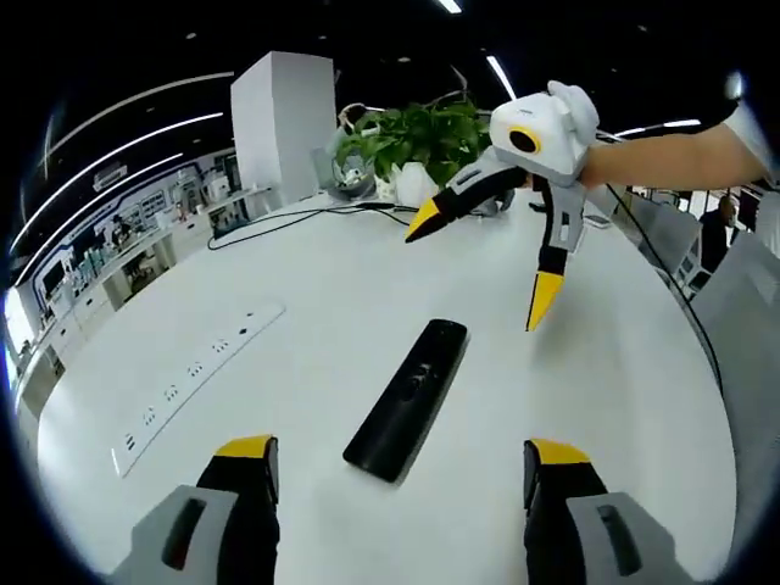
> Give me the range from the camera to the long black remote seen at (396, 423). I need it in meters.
It's 0.160 m away.
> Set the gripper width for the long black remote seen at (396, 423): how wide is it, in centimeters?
Maybe 4.2 cm.
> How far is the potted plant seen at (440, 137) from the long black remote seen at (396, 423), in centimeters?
Just about 53.3 cm.
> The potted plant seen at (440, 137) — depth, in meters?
0.446 m.
